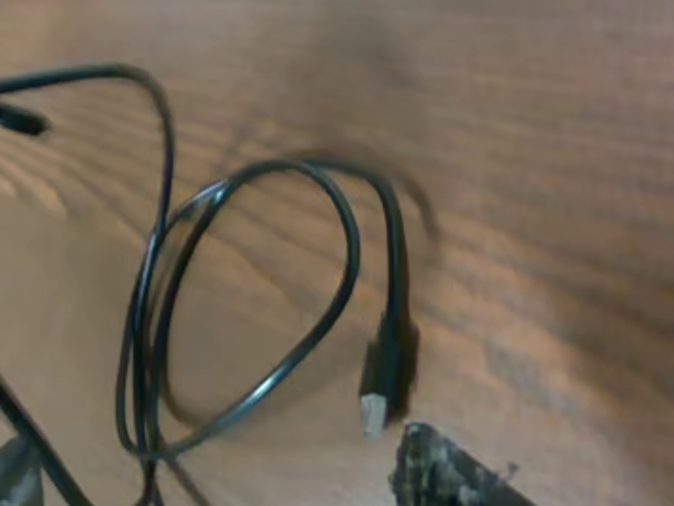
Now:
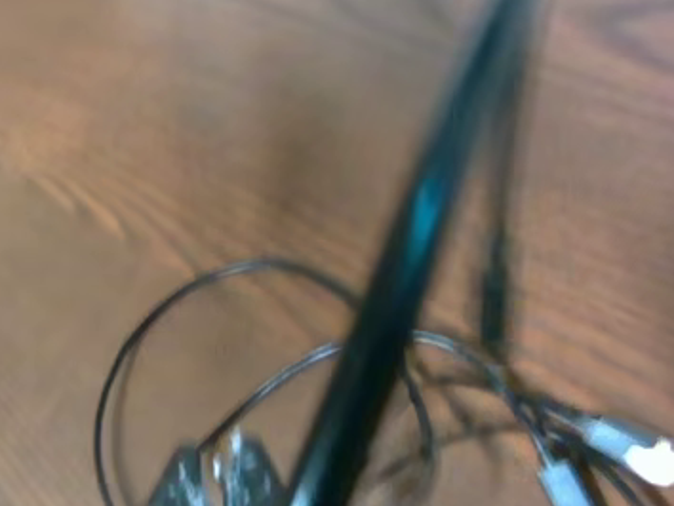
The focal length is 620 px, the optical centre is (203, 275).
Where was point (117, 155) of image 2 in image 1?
[52, 118]
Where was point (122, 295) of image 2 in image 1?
[69, 281]
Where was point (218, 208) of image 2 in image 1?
[162, 151]
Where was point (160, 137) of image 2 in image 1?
[95, 86]
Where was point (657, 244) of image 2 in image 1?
out of view
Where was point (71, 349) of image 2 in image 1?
[21, 356]
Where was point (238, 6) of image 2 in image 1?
out of view
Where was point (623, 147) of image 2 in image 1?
out of view
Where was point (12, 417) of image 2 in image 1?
out of view
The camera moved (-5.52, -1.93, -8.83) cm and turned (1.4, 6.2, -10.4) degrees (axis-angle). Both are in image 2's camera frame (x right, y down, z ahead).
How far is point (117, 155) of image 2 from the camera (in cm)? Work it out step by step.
Match in image 1: (52, 118)
Lens distortion: small
Without the rotation = (52, 118) rotated by (-1.4, -6.2, 10.4) degrees = (11, 98)
Shift in x = 11 - 117 = -106 px
Pixels from centre = 11 - 203 = -192 px
Depth = (focal length * move right - pixels from centre * move ahead) / shift = (620 * (-5.52) - (-192) * (-8.83)) / (-106) = (-3422.4 - 1695.36) / (-106) = -5117.76 / (-106) = 48.3 cm
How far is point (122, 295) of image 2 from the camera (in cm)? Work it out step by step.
Match in image 1: (69, 281)
Lens distortion: small
Without the rotation = (69, 281) rotated by (-1.4, -6.2, 10.4) degrees = (-3, 265)
Shift in x = -3 - 122 = -125 px
Pixels from centre = -3 - 203 = -206 px
Depth = (focal length * move right - pixels from centre * move ahead) / shift = (620 * (-5.52) - (-206) * (-8.83)) / (-125) = (-3422.4 - 1818.98) / (-125) = -5241.38 / (-125) = 41.9 cm
